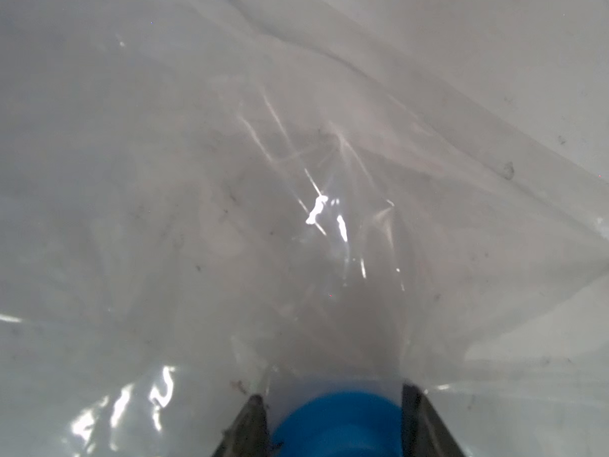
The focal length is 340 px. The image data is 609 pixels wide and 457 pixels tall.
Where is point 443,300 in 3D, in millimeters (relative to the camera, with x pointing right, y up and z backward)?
(45, -21, -106)

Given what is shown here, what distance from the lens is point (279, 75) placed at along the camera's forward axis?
10.4cm

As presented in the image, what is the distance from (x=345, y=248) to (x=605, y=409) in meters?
0.103

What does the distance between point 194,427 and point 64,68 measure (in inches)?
4.05

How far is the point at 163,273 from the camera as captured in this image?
102mm

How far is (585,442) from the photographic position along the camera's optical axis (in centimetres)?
10.8

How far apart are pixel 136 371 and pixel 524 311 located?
4.76 inches

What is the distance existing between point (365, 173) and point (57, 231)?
8.9 centimetres

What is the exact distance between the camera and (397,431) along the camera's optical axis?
102 millimetres

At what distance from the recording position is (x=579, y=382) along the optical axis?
0.108 meters

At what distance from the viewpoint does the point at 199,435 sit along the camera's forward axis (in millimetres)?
102

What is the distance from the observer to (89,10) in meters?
0.102

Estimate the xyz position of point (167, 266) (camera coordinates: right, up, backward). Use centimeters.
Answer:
(-3.9, -1.0, -10.2)

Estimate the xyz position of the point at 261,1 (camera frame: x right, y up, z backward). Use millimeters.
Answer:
(-13, 66, -104)

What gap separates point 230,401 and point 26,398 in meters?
0.053

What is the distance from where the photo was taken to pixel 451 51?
0.107 meters

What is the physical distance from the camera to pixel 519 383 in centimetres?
10.7

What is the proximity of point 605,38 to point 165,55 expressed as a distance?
0.150m
